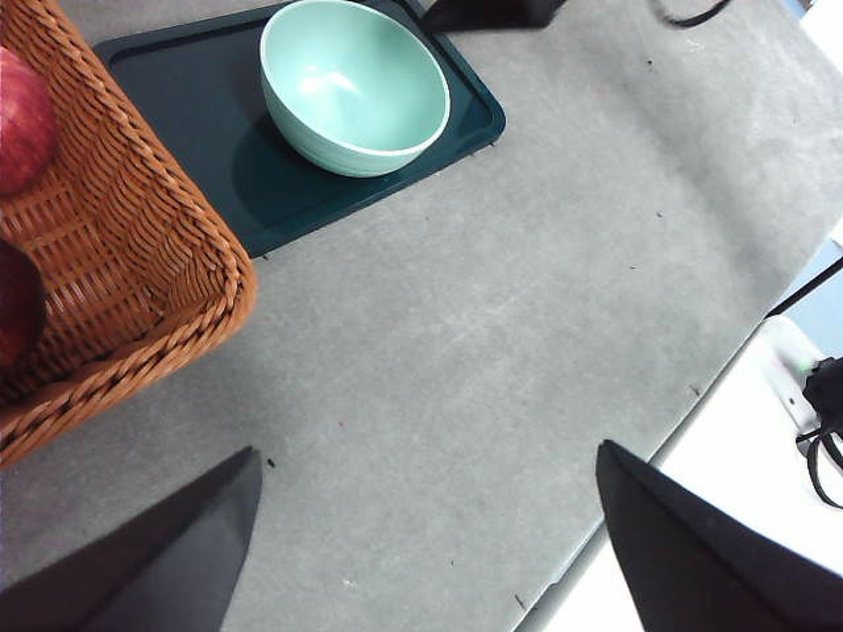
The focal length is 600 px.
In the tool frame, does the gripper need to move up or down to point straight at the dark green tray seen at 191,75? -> Move the gripper up.
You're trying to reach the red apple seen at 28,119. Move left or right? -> Confirmed: left.
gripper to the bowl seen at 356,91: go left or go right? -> It's left for the bowl seen at 356,91.
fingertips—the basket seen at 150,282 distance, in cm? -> I'd put it at 24.5cm.
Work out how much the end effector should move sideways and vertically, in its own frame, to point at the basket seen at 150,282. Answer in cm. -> Move the gripper 14.7cm left and 2.2cm down.
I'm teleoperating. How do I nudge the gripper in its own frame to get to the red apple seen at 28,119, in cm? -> Move 17.8cm left, 6.0cm up and 17.2cm forward.
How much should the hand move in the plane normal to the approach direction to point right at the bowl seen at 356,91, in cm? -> Move the gripper 5.5cm left and 7.2cm up.
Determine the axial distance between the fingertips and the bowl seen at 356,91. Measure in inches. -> Estimated 13.9in.
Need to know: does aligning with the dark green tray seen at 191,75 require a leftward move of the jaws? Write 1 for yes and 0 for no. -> 1
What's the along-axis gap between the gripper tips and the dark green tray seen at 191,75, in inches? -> About 12.3in.
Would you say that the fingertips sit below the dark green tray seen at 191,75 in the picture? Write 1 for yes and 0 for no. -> 1.
